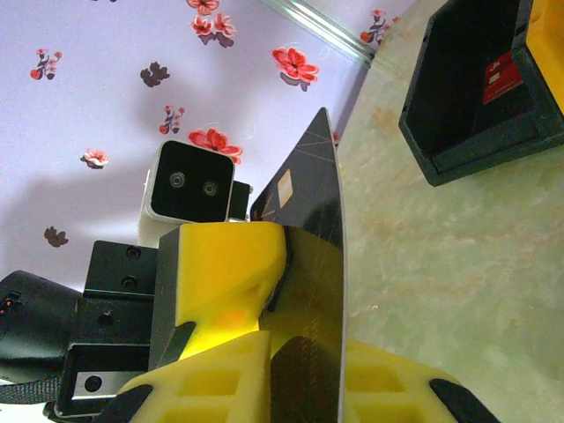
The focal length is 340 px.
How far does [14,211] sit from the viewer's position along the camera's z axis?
0.61 meters

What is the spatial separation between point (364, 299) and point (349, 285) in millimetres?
42

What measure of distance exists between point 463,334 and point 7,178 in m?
0.74

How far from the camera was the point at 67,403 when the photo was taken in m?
0.12

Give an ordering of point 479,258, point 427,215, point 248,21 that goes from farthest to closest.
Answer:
1. point 248,21
2. point 427,215
3. point 479,258

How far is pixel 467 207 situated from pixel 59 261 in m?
0.67

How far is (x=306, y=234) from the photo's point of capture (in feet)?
0.29

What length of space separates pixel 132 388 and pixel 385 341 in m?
0.30

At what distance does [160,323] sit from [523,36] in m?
0.26

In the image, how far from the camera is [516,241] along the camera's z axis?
0.805ft

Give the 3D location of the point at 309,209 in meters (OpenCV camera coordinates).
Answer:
(0.007, -0.001, 0.091)

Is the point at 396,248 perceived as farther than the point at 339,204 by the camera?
Yes

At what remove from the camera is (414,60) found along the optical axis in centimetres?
54.7

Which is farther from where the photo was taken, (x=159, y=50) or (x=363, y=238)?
(x=159, y=50)

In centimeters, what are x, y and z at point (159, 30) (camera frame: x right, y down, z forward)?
(-26.2, -37.9, 71.0)

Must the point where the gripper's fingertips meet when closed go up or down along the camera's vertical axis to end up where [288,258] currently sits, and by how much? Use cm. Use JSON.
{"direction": "up", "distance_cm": 2.3}

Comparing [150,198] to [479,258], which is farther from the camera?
[479,258]

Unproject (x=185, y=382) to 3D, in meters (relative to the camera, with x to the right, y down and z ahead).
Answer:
(-0.020, 0.034, 0.067)

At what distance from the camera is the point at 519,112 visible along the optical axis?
0.29m

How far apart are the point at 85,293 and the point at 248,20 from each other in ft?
2.57

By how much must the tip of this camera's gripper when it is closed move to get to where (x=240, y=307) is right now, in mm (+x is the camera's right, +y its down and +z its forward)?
(-15, -8, 8)

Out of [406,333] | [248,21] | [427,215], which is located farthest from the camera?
[248,21]

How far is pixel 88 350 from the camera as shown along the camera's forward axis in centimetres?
13.4

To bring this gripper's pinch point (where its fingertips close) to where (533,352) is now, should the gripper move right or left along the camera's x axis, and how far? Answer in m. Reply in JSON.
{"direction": "right", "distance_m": 0.148}

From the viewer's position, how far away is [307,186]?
0.10 m

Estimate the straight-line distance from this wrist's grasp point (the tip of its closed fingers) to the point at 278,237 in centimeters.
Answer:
3.0

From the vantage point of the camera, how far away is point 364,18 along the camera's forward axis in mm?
759
